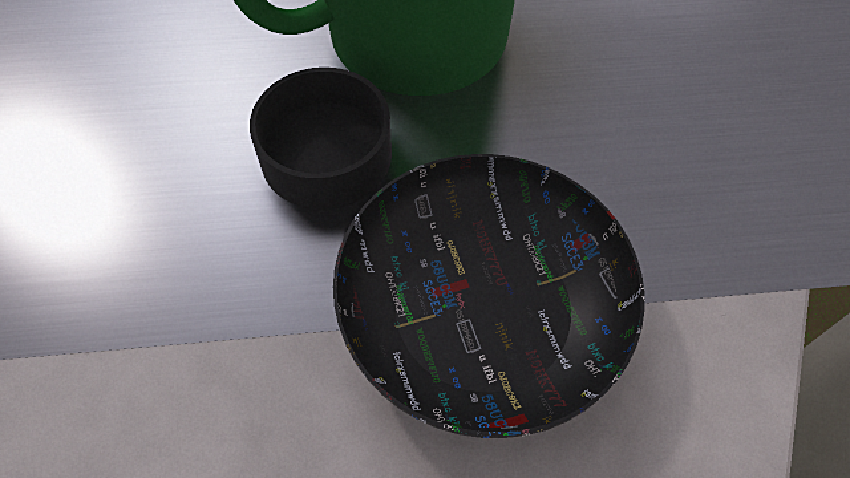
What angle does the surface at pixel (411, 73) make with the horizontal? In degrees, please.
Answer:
88°.
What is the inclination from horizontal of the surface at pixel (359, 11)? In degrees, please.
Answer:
89°.
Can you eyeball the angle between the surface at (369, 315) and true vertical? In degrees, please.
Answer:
56°.
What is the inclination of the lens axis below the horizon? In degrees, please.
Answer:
61°.
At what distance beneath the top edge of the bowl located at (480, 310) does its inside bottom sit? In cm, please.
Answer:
2 cm.
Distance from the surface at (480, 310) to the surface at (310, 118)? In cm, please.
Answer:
11 cm.
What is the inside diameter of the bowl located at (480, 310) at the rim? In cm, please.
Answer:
10 cm.
